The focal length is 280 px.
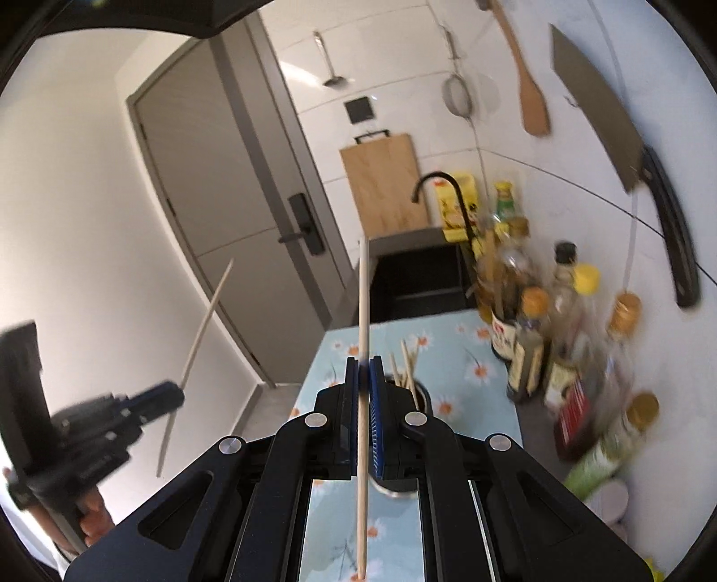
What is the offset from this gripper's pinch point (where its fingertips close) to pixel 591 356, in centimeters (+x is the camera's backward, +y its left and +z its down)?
(-8.8, -25.3, 2.7)

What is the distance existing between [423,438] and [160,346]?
154.1 centimetres

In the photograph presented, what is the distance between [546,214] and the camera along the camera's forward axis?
1.293 feet

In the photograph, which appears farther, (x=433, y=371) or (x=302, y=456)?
(x=433, y=371)

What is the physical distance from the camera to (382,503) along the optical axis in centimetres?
31.0

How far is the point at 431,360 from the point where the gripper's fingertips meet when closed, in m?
0.427

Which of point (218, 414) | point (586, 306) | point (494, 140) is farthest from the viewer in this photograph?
point (218, 414)

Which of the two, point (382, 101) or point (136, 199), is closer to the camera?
point (382, 101)

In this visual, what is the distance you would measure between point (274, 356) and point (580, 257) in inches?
64.84

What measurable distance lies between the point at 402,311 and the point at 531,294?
2.331ft

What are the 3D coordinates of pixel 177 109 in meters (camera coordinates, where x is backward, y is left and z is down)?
(-0.860, 0.850, -0.888)

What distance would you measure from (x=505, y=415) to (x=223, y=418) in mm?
1649

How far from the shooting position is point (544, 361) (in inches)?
12.70

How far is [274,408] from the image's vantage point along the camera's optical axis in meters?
1.676

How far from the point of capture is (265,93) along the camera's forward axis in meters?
0.812

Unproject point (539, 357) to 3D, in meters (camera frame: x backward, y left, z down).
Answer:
(-0.317, -0.251, 0.083)

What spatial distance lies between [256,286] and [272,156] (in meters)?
0.662

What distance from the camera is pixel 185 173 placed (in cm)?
105.2

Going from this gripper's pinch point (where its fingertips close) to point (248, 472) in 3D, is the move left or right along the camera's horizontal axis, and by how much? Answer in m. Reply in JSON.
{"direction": "left", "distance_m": 0.032}

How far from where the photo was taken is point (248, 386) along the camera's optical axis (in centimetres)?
174.5

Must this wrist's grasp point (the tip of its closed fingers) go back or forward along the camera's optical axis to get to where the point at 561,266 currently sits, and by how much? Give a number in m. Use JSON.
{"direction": "forward", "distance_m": 0.148}

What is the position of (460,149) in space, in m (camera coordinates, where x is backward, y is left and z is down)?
(-0.815, -0.354, -0.513)

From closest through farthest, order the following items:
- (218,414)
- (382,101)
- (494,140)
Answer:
(494,140) < (382,101) < (218,414)

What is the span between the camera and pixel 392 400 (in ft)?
0.297

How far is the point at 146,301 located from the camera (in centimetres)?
111.7

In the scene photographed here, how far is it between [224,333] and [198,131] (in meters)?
1.201
